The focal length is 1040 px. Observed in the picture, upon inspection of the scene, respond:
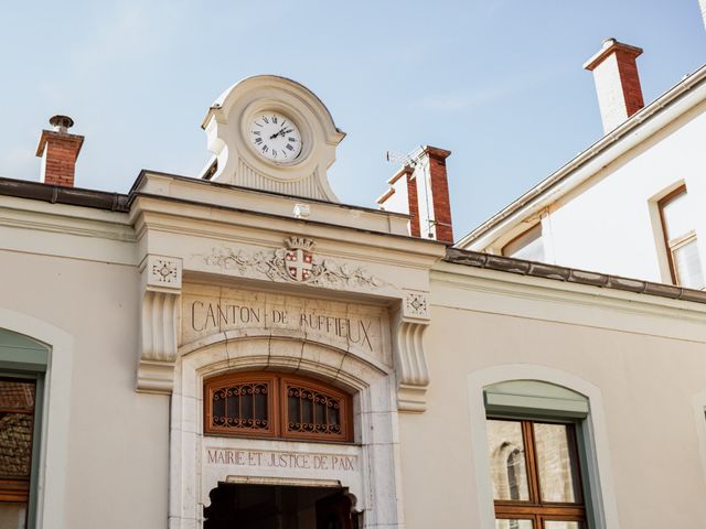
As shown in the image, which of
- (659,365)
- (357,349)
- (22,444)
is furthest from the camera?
(659,365)

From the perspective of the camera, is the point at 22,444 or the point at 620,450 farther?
the point at 620,450

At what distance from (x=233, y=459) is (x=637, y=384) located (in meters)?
5.33

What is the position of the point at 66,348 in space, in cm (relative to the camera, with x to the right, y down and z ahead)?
(-258, 76, 937)

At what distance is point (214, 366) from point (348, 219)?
217cm

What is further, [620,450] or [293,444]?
[620,450]

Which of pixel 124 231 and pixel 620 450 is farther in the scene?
pixel 620 450

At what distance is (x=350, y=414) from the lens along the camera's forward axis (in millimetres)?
10828

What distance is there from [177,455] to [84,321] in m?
1.50

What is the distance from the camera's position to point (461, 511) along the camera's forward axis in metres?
10.7

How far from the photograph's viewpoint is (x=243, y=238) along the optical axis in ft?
33.6

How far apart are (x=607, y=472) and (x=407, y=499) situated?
267cm

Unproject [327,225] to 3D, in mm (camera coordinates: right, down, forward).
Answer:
(-264, -399, 10562)

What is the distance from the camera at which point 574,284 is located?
41.2 ft

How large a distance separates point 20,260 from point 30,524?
7.78 ft

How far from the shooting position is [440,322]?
11.5m

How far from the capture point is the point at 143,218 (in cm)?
977

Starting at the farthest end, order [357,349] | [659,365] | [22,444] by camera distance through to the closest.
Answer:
[659,365], [357,349], [22,444]

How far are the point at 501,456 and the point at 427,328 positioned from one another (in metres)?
1.65

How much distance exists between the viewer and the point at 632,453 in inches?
477

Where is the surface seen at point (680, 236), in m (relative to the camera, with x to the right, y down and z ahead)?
(5.05, -0.43, 16.02)

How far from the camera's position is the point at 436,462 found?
1083cm

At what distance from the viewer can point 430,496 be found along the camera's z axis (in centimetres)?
1064
